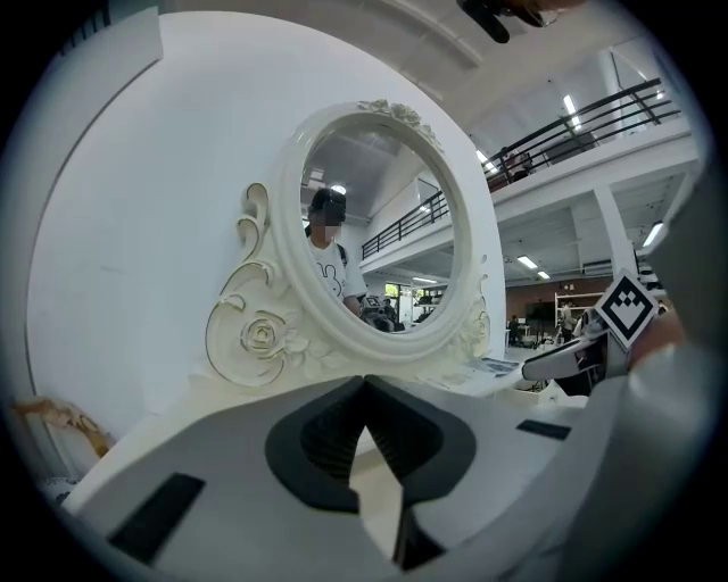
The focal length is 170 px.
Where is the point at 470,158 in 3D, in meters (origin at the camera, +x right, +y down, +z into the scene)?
(0.544, -0.646, 0.656)

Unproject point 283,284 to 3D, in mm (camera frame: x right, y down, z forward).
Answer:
(-111, -3, 232)

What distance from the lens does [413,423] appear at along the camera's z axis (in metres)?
0.06

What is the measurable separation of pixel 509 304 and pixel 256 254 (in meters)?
6.73

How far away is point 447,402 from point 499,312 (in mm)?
749

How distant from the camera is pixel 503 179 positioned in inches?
83.18

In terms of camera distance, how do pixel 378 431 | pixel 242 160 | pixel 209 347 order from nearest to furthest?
pixel 378 431 < pixel 209 347 < pixel 242 160

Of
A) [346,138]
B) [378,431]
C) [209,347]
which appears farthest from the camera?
[346,138]

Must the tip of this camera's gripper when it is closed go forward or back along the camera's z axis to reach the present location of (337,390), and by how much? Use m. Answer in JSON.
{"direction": "back", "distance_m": 0.024}

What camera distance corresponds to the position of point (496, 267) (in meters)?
0.61

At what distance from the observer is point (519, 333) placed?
454.8cm

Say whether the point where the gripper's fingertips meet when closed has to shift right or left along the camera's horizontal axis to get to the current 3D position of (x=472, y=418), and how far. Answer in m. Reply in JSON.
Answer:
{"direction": "right", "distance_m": 0.035}

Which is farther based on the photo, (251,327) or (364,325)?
(364,325)

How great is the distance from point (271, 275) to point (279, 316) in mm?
59

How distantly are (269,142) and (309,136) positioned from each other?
78mm

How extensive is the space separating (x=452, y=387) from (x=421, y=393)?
262 millimetres

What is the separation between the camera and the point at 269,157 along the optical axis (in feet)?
0.79

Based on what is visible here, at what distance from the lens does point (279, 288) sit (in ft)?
0.75

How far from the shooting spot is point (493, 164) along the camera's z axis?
89.05 inches

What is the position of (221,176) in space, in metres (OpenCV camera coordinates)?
(-0.236, -0.185, 0.209)

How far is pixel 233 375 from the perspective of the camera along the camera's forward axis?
0.616 ft

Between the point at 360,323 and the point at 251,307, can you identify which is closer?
the point at 251,307

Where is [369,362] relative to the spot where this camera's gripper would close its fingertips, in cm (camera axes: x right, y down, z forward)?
(0.4, 7.5, 16.9)

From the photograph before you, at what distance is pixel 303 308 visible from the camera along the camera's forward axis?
0.24 metres

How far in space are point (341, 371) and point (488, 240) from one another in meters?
0.71

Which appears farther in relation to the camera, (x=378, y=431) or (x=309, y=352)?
(x=309, y=352)

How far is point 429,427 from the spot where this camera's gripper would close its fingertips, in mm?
59
